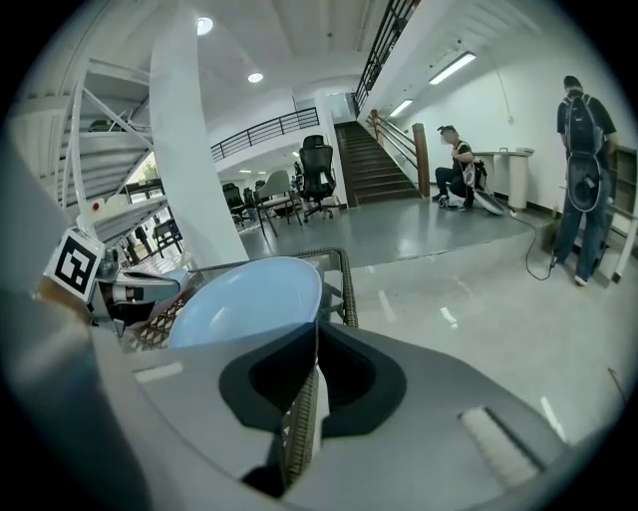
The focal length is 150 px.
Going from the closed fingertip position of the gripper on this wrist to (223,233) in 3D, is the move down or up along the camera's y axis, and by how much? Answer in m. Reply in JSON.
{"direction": "up", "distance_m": 0.152}

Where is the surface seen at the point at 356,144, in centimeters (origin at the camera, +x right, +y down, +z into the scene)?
(106.5, -306.1, 380.4)

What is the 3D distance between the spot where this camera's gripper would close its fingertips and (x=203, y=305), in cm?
15.4

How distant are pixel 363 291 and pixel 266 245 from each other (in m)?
1.330

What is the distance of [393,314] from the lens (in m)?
0.581

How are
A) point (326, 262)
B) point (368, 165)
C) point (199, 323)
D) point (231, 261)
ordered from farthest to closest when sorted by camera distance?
point (368, 165) → point (231, 261) → point (326, 262) → point (199, 323)

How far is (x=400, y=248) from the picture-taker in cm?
103.8

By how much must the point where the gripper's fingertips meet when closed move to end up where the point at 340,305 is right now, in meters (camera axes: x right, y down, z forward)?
(0.037, 0.030, 0.106)

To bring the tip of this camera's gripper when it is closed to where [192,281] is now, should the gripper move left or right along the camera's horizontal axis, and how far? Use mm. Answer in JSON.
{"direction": "left", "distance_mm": 367}

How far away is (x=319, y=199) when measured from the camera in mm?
2158

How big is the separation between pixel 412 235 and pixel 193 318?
55.51 inches

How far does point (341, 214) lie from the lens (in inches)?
87.52

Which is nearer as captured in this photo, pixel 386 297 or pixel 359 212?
pixel 386 297

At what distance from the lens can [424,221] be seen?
1.378 m

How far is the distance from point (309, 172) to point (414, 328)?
6.648ft

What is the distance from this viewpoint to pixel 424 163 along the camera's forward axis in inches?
80.06

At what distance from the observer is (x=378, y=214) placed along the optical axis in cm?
186.8

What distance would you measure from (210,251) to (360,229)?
1321 millimetres

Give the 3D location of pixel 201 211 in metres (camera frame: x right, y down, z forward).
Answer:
(-0.633, -0.206, 0.677)

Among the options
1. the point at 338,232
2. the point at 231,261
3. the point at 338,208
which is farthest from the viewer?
the point at 338,208

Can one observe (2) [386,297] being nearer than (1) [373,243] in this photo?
Yes

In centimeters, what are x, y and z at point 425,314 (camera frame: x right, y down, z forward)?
(44.4, 27.6, 53.1)

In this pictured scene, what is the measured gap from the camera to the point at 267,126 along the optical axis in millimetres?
4935

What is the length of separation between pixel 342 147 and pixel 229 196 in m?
3.069

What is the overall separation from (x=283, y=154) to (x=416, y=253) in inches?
272.08

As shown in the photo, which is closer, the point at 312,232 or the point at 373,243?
the point at 373,243

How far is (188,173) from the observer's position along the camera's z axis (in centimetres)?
58.2
